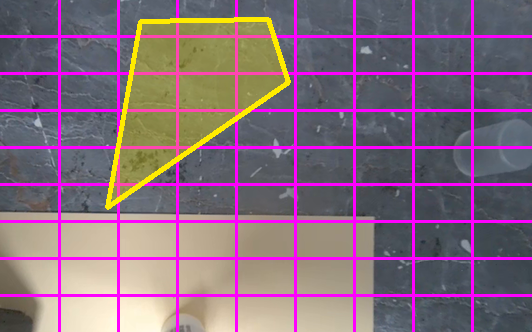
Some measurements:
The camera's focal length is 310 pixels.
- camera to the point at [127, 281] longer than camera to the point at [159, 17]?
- No.
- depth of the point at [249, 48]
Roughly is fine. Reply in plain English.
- 18 cm or so.
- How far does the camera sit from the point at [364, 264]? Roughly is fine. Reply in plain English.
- Approximately 19 cm.
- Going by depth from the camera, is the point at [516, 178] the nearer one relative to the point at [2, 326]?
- No.
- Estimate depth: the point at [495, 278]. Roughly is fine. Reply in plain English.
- Roughly 21 cm from the viewpoint.
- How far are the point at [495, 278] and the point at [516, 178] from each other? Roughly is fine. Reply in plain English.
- Somewhere around 6 cm.
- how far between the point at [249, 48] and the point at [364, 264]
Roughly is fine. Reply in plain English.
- Looks like 13 cm.
